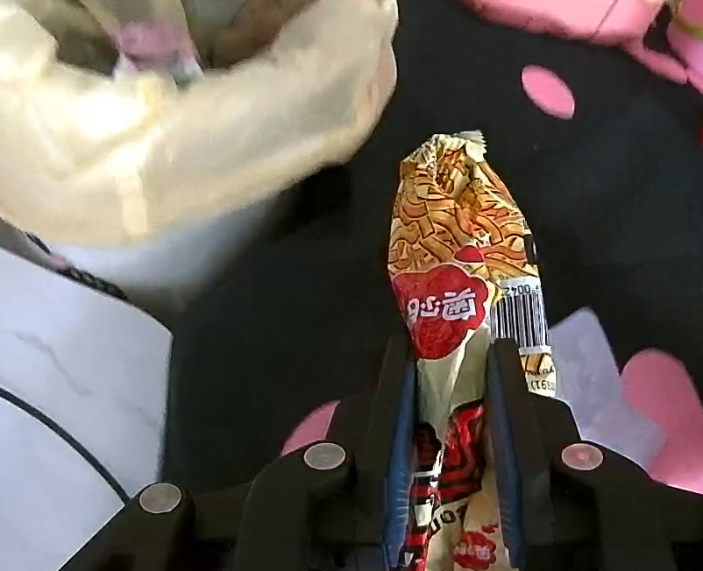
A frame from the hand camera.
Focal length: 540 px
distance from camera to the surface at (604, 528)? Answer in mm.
64mm
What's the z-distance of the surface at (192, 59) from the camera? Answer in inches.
10.7in
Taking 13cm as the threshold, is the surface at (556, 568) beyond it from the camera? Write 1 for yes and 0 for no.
0
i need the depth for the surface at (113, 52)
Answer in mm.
341mm
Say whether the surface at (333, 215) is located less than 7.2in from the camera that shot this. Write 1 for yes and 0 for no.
0
